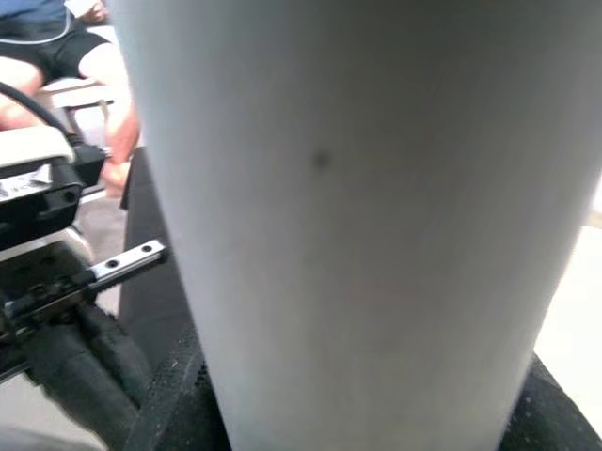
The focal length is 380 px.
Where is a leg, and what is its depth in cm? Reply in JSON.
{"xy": [357, 215], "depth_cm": 4.4}
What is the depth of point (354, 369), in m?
0.056
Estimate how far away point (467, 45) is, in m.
0.037
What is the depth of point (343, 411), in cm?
6.1
